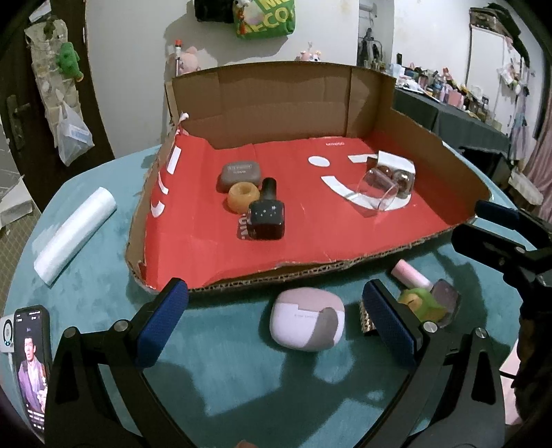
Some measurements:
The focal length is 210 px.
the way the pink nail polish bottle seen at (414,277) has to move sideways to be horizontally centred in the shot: left.
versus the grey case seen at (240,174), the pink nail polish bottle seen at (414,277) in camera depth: closer
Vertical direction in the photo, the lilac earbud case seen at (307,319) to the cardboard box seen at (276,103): up.
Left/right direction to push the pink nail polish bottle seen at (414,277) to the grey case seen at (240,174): left.
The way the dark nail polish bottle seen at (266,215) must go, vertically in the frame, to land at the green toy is down.
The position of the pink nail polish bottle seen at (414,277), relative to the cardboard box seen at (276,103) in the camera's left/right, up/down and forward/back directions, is 118 millimeters right, 233 millimeters down and 150 millimeters back.
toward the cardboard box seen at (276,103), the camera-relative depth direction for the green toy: farther
